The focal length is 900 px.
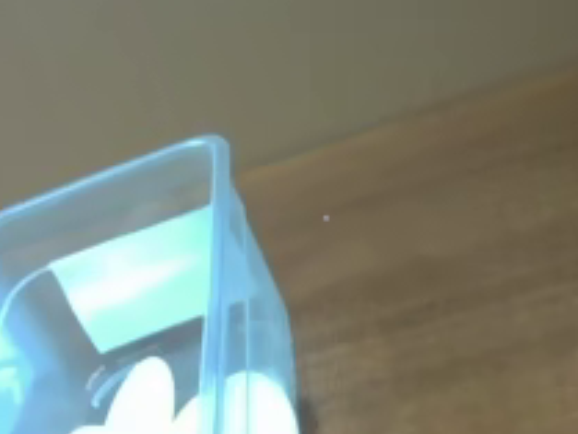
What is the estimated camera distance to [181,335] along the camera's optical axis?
0.477m

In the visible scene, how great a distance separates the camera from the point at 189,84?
629mm

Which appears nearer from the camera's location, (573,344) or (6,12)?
(573,344)

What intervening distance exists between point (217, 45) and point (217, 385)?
1.199 feet

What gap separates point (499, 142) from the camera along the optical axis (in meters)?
0.537

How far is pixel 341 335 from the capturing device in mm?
432

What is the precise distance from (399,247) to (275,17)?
7.93 inches

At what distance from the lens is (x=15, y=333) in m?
0.460

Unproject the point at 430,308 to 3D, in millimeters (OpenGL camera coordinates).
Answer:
(68, -43, -422)

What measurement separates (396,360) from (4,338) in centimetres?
18.8

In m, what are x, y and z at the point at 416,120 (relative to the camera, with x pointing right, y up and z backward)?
(0.088, 0.066, -0.610)

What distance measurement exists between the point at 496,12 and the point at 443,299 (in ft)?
0.823

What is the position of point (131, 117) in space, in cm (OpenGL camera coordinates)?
(-10.2, 6.7, -64.4)

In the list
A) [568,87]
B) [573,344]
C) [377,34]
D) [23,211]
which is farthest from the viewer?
[377,34]

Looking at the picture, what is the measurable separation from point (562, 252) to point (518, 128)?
0.146 m

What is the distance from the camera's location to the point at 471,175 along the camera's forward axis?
0.514 metres

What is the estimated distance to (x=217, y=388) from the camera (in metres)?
0.289

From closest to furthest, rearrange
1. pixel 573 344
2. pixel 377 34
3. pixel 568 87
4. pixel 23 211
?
1. pixel 573 344
2. pixel 23 211
3. pixel 568 87
4. pixel 377 34

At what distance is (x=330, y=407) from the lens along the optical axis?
1.279 ft

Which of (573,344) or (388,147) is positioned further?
(388,147)

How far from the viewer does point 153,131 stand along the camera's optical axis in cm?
64.9

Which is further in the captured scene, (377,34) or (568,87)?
(377,34)

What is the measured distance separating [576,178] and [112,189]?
0.779 feet
